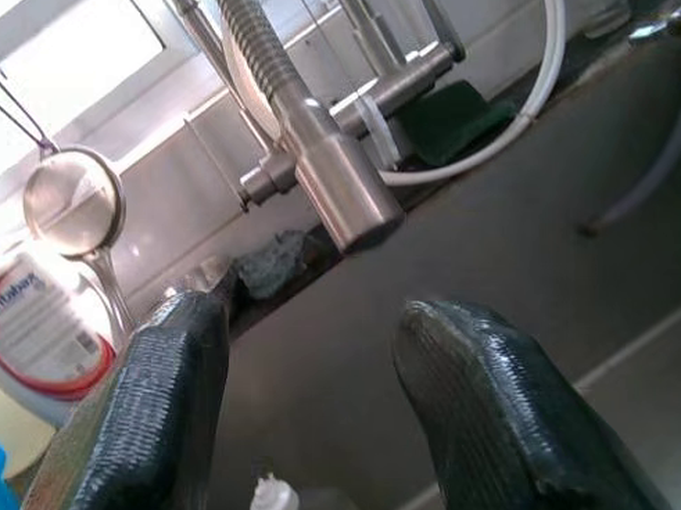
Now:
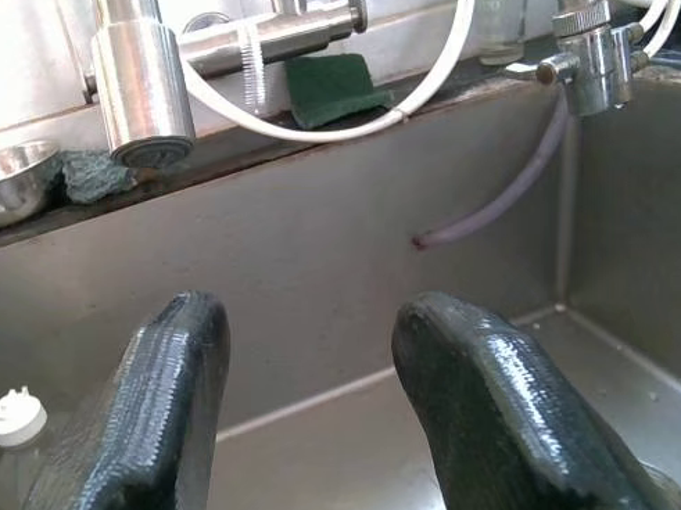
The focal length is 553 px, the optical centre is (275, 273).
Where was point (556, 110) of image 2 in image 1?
out of view
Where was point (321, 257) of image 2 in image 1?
[493, 277]
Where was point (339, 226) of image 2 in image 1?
[501, 242]
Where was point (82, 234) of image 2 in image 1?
[274, 325]
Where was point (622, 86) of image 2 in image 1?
out of view
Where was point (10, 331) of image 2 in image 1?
[237, 429]
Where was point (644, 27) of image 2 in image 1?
out of view
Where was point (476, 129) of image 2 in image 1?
[609, 102]
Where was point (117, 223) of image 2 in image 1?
[300, 306]
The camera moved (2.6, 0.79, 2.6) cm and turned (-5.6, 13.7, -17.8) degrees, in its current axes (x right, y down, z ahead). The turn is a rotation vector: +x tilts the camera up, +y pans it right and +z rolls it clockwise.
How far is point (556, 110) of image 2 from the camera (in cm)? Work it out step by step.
Same point in image 1: out of view, so can't triangulate
Depth ≈ 40.3 cm
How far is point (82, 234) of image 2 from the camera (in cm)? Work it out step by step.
Same point in image 1: (274, 325)
Lens distortion: small
With the camera's turn undone = (274, 325) rotated by (5.6, -13.7, 17.8) degrees = (133, 248)
Parallax in x = 133 - 82 = 51 px
Pixels from centre = 133 - 275 = -142 px
Depth = (focal length × move right - pixels from centre × move ahead) / parallax = (553 × 2.6 - (-142) × 2.6) / 51 = (1437.8 - (-369.2)) / 51 = 1807 / 51 = 35.4 cm
